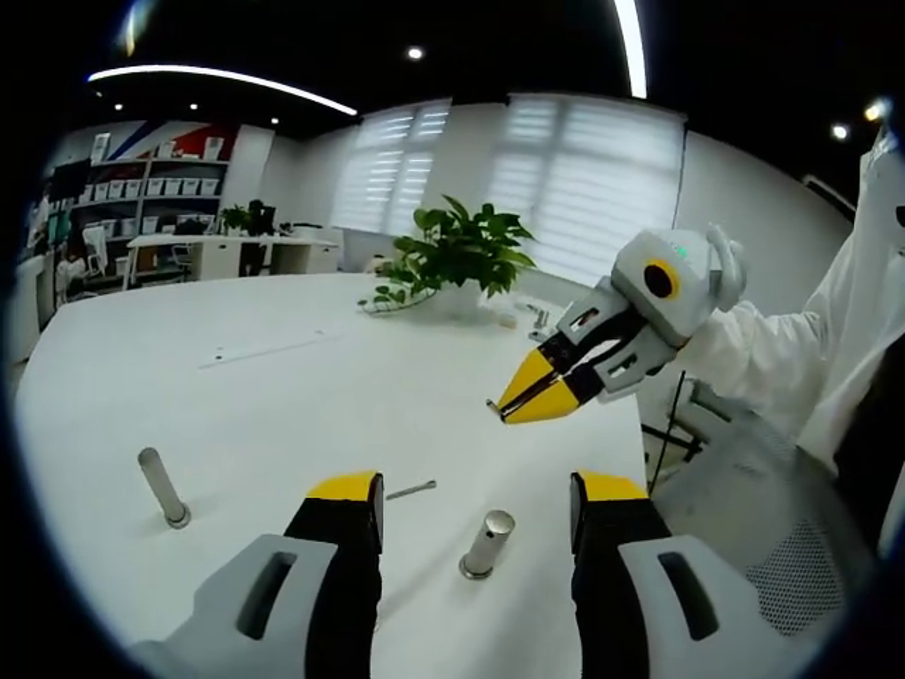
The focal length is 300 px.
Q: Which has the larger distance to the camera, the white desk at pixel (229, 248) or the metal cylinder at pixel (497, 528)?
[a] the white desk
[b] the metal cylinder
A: [a]
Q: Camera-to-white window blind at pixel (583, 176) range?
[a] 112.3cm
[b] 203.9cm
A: [b]
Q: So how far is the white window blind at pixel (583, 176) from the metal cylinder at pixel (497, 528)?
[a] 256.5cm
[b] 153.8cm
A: [a]
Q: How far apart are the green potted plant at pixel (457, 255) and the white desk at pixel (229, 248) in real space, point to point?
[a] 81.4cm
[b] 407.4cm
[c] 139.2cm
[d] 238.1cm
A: [d]
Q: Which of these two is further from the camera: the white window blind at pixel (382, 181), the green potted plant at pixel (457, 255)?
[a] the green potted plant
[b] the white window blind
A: [b]
